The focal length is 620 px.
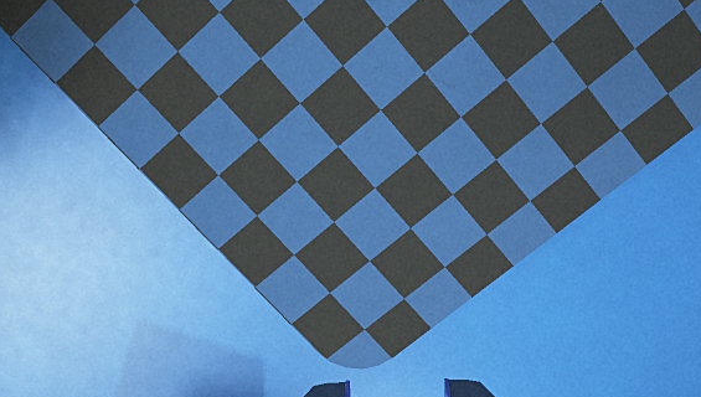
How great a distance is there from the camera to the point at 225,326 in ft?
0.667

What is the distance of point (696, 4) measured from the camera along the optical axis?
162 mm

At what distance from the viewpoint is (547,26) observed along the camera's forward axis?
167 mm

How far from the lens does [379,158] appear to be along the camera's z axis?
181mm

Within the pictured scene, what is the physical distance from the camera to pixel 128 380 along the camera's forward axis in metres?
0.211

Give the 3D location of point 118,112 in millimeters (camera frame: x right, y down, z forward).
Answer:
(-66, -25, 185)

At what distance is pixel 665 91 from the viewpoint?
0.169 metres

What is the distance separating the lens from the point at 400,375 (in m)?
0.203

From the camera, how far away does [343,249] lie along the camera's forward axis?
0.190 meters

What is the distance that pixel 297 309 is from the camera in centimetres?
19.7
